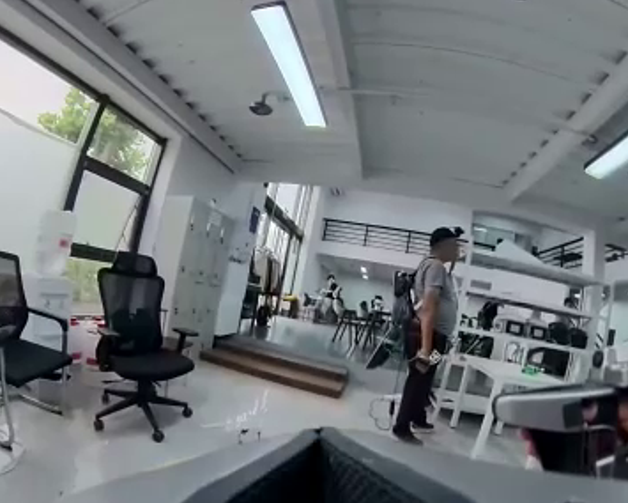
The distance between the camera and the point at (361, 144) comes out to 3.17 m.
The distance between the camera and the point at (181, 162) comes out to 3.01 m.
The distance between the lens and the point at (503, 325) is 2.51 m.
